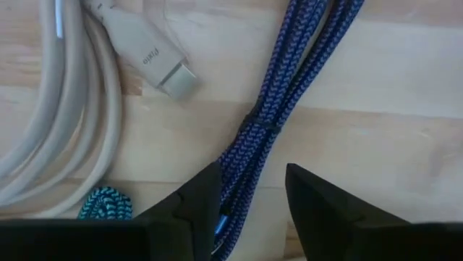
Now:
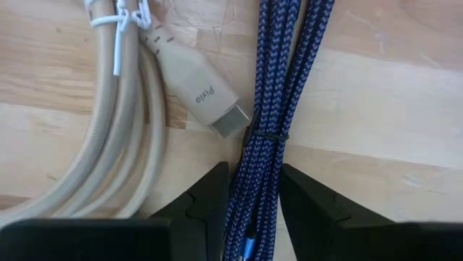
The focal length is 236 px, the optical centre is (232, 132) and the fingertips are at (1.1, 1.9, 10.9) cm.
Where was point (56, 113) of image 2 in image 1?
[14, 89]
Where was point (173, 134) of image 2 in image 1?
[131, 101]
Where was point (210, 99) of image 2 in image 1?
[156, 60]
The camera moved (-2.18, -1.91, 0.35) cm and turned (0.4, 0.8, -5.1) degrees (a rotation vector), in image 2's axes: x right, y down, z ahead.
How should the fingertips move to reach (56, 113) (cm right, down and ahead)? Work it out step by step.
In image 1: (14, 89)
Lens distortion: small
Corrected for the turn = (14, 89) rotated by (-0.4, -0.8, 5.1) degrees = (13, 71)
Disparity in x = 13 − 56 = -43 px
Pixels from centre = 13 − 232 = -219 px
Depth = (focal length × move right − pixels from centre × move ahead) / disparity = (236 × (-2.18) − (-219) × 0.35) / (-43) = (-514.48 − (-76.65)) / (-43) = -437.83 / (-43) = 10.2 cm
Right of the camera = (x − centre x) × depth / focal length = (56 − 232) × 10.2 / 236 = -7.6 cm
Down from the camera = (y − centre y) × depth / focal length = (113 − 132) × 10.2 / 236 = -0.8 cm
From the fingertips = (right, down, depth) − fingertips = (-7.6, -0.8, 10.2) − (1.1, 1.9, 10.9) = (-8.7, -2.7, -0.7) cm
Between the fingers? no
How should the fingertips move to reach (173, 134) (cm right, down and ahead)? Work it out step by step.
In image 1: (131, 101)
Lens distortion: small
Corrected for the turn = (131, 101) rotated by (-0.4, -0.8, 5.1) degrees = (130, 93)
Disparity in x = 130 − 173 = -43 px
Pixels from centre = 130 − 232 = -102 px
Depth = (focal length × move right − pixels from centre × move ahead) / disparity = (236 × (-2.18) − (-102) × 0.35) / (-43) = (-514.48 − (-35.7)) / (-43) = -478.78 / (-43) = 11.1 cm
Right of the camera = (x − centre x) × depth / focal length = (173 − 232) × 11.1 / 236 = -2.8 cm
Down from the camera = (y − centre y) × depth / focal length = (134 − 132) × 11.1 / 236 = 0.1 cm
From the fingertips = (right, down, depth) − fingertips = (-2.8, 0.1, 11.1) − (1.1, 1.9, 10.9) = (-3.9, -1.8, 0.2) cm
Between the fingers? maybe
